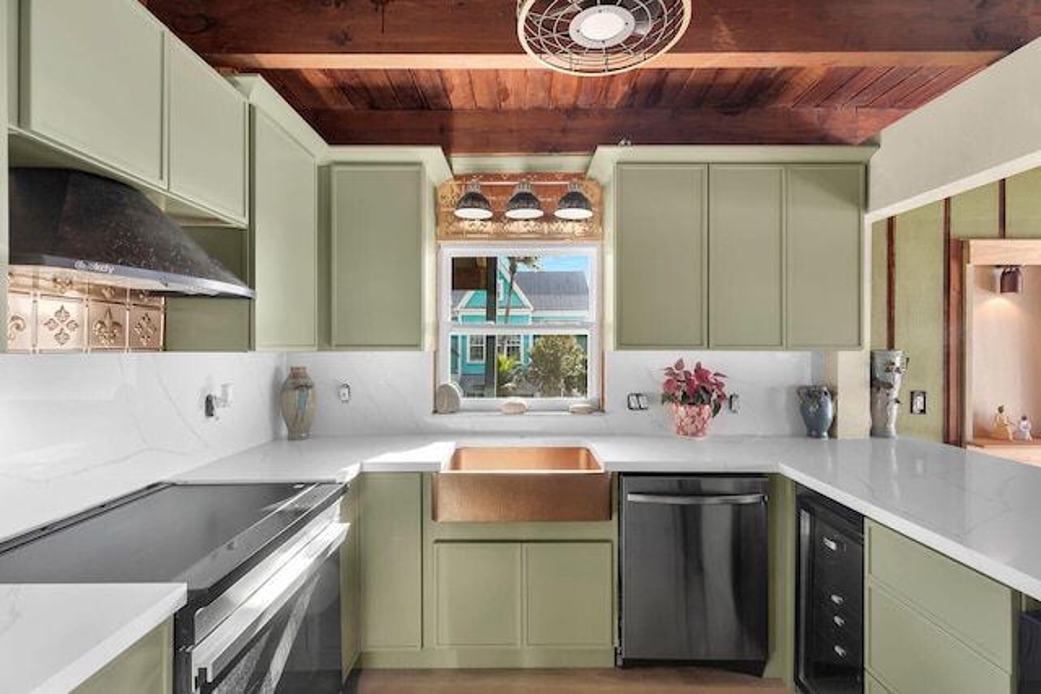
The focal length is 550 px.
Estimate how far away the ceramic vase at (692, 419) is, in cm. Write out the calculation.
Edge pixels: (672, 416), (713, 416)
Actual size ≈ 20.4 cm
Size in the image = 713 − 672 = 41 px
Depth = focal length × actual size ÷ size in the image = 550 × 20.4 ÷ 41 = 273.7 cm
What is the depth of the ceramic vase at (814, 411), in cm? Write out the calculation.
Edge pixels: (816, 385), (816, 438)
Actual size ≈ 26.4 cm
Size in the image = 438 − 385 = 53 px
Depth = focal length × actual size ÷ size in the image = 550 × 26.4 ÷ 53 = 274.0 cm
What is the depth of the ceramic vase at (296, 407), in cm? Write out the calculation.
Edge pixels: (298, 366), (298, 440)
Actual size ≈ 36.2 cm
Size in the image = 440 − 366 = 74 px
Depth = focal length × actual size ÷ size in the image = 550 × 36.2 ÷ 74 = 269.1 cm
